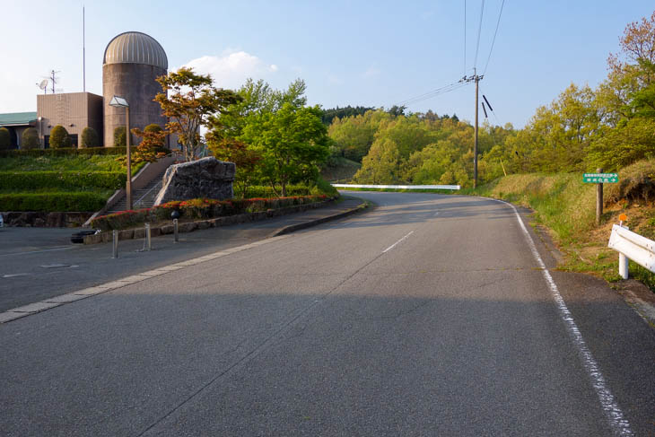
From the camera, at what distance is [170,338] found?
4.72m

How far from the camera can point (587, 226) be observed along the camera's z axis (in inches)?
466

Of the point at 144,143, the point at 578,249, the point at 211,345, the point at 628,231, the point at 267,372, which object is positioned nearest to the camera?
the point at 267,372

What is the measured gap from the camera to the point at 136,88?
43375mm

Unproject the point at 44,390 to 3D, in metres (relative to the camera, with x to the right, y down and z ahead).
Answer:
(-2.28, 1.39, 3.55)

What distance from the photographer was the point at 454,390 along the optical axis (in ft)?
11.2

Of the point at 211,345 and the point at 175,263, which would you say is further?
the point at 175,263

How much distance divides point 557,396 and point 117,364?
12.2ft

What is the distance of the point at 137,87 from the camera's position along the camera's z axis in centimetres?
4341

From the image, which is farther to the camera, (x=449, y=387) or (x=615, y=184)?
(x=615, y=184)

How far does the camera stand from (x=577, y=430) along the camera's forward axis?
2.87 m

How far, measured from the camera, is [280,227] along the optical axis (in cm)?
1692

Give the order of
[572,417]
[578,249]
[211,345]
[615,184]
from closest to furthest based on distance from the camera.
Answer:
[572,417] → [211,345] → [578,249] → [615,184]

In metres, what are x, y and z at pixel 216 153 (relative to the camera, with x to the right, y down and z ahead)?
(-6.26, -3.65, 24.91)

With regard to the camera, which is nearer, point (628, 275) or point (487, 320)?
point (487, 320)

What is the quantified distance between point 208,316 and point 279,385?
2.28 m

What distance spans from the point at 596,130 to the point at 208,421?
4805 centimetres

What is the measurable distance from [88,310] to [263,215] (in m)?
14.5

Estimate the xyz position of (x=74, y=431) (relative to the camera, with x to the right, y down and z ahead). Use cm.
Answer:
(-169, 141, 293)

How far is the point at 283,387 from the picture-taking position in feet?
11.5

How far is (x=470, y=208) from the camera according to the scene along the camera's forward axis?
79.0ft

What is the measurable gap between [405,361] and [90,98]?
163 feet

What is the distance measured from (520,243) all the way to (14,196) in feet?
96.9
